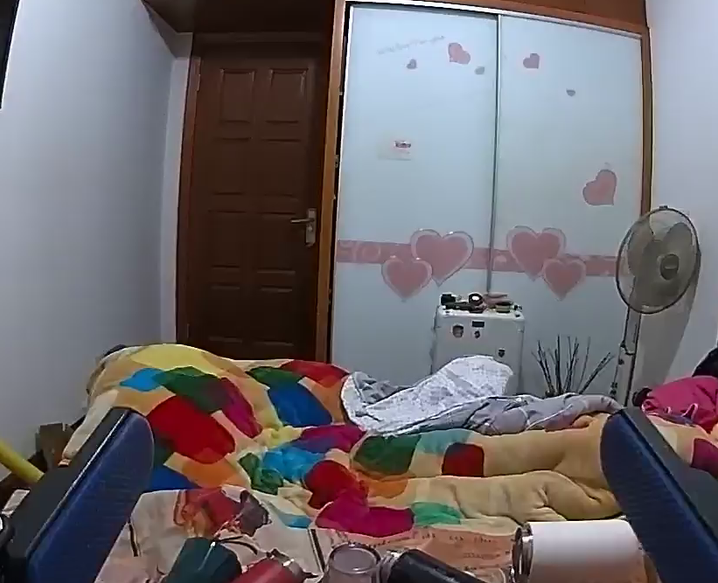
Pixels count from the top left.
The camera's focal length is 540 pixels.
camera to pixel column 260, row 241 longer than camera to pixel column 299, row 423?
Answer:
Yes.
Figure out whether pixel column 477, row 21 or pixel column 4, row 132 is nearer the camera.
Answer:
Pixel column 4, row 132.
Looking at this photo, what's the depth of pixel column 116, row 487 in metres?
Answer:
0.10 metres.
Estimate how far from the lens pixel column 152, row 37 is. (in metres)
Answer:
2.48 metres.
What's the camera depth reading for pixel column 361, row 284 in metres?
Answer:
2.43 metres.
